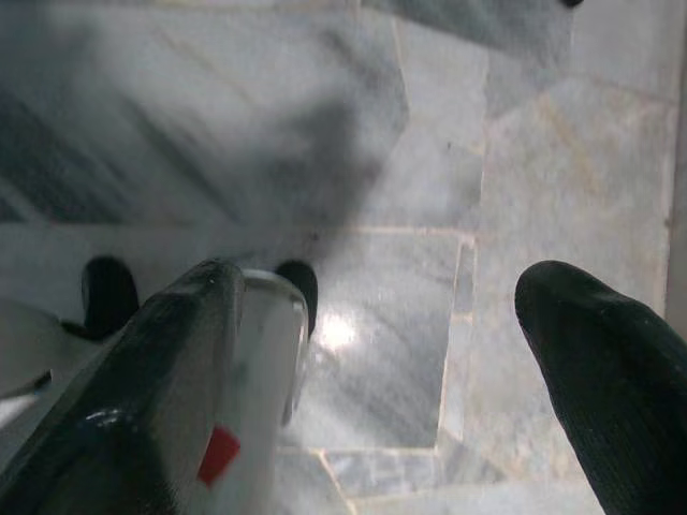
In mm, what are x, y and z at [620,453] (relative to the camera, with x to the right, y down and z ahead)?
(42, 31, 66)

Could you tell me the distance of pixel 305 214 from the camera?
62.4cm

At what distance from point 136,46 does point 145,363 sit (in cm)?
68.4

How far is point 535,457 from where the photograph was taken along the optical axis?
654 millimetres

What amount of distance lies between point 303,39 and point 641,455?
654 mm

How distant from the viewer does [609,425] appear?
69 millimetres

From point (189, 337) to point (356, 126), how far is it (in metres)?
0.589

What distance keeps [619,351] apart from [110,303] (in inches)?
25.57

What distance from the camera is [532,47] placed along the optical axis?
633 millimetres

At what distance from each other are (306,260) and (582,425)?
557 millimetres

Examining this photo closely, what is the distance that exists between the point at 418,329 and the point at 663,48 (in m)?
0.543

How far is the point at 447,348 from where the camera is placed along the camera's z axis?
0.640 meters

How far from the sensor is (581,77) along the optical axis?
0.637 metres

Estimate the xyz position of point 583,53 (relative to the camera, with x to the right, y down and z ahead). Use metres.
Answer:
(0.350, -0.287, 0.637)

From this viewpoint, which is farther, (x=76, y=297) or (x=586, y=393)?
(x=76, y=297)

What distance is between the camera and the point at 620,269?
2.109ft

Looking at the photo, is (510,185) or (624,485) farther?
(510,185)

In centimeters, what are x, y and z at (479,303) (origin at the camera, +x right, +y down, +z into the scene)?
(19.9, 7.6, 64.0)

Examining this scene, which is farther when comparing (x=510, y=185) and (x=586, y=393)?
(x=510, y=185)

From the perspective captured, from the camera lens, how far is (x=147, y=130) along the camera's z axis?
2.029 ft

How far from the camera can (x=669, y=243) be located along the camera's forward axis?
0.646 meters
